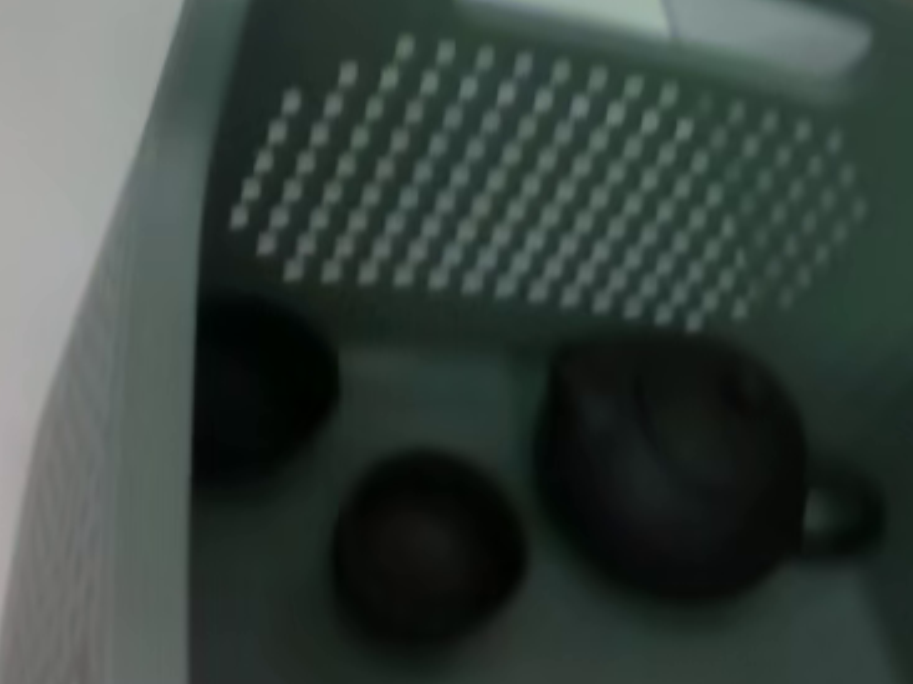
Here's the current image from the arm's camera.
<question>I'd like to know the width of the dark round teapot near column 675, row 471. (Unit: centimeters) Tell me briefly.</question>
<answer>The dark round teapot near column 675, row 471: about 8.2 centimeters.</answer>
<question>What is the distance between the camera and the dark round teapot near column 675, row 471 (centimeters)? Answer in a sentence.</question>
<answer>It's about 40.2 centimeters away.</answer>
